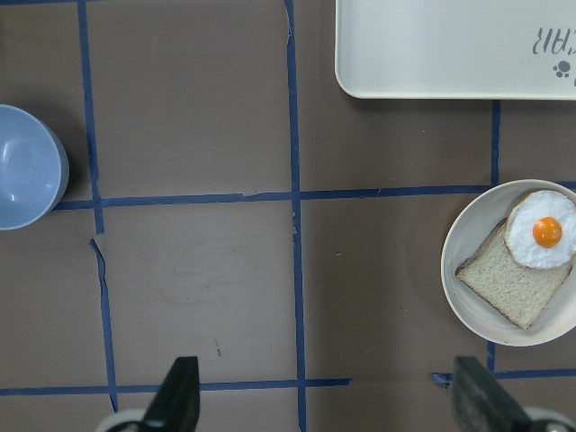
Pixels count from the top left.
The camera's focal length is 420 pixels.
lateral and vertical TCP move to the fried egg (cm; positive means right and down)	+28, -2
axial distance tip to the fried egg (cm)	32
